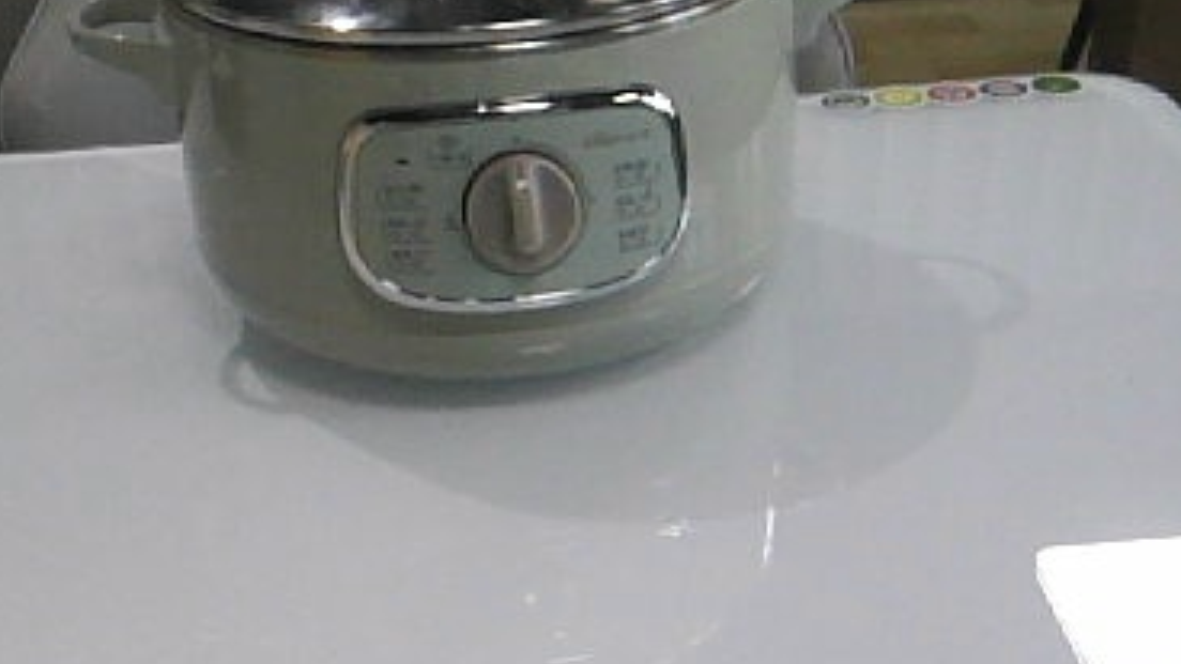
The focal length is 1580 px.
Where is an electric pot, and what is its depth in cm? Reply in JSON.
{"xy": [476, 78], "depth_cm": 52.0}
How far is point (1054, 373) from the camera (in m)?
0.61
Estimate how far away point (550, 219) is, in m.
0.54
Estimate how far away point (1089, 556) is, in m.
0.51
